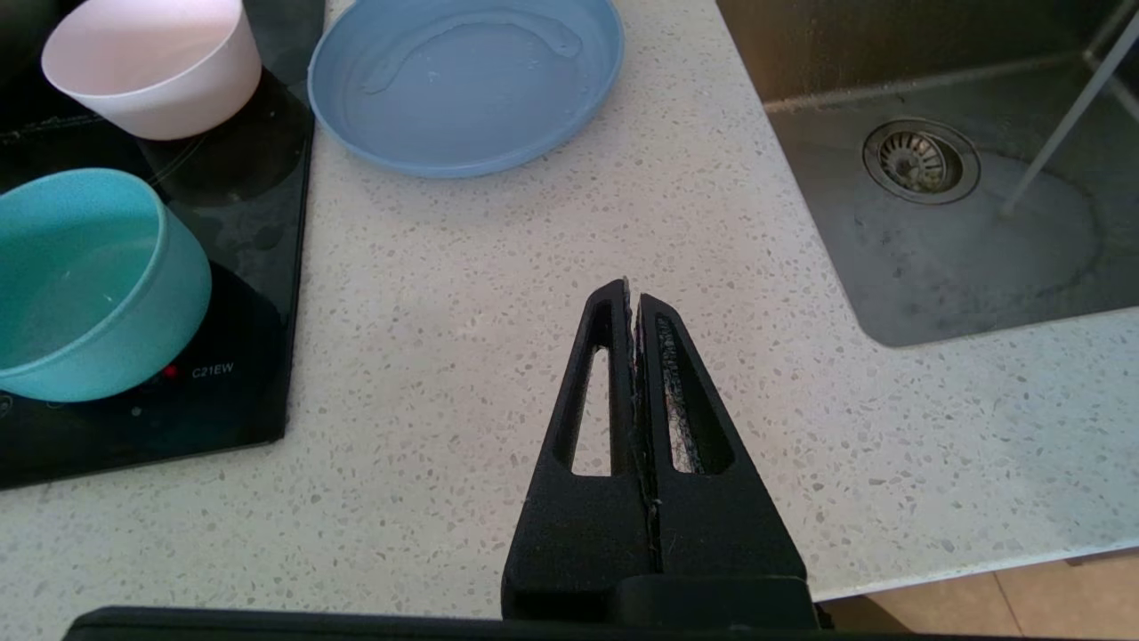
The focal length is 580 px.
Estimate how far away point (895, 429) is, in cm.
26.8
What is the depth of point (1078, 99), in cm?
62.0
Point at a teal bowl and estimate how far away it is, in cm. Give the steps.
Position in the image: (104, 265)
Opposite edges: (105, 169), (105, 396)
Apparent size = 396 − 169 = 227 px
Real size ≈ 11.7 cm
Depth = focal length × real size ÷ apparent size = 580 × 11.7 ÷ 227 = 29.9 cm
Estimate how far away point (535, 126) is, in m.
0.369
